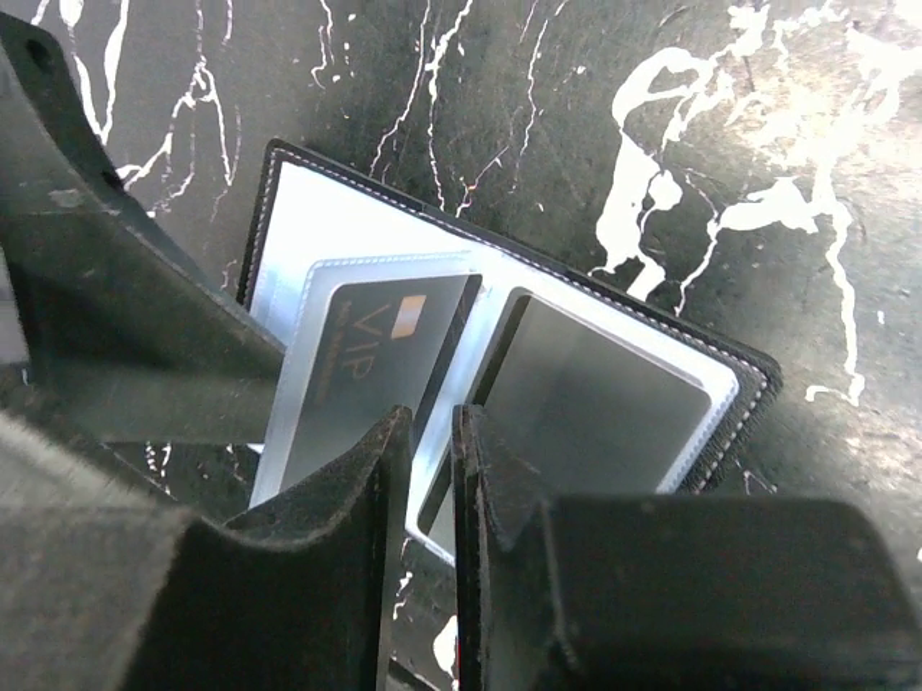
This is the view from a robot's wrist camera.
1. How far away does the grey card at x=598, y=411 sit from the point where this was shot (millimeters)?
about 145 mm
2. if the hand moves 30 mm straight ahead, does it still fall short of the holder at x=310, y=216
yes
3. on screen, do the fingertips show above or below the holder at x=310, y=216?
below
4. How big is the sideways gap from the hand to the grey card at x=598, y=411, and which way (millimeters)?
right by 43 mm
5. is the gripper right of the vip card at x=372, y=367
yes
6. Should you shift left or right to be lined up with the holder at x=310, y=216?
left
